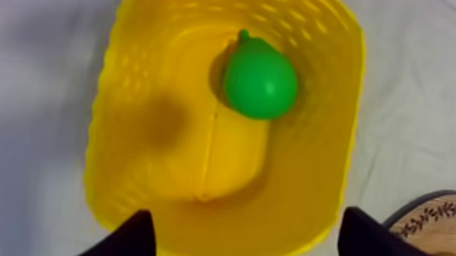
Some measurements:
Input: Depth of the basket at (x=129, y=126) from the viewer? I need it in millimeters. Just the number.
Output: 267
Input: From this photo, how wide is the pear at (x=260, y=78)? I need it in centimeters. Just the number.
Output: 6.4
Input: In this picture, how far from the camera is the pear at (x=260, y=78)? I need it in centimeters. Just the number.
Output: 26.3
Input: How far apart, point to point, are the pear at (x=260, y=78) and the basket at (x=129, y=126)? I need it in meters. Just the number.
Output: 0.118
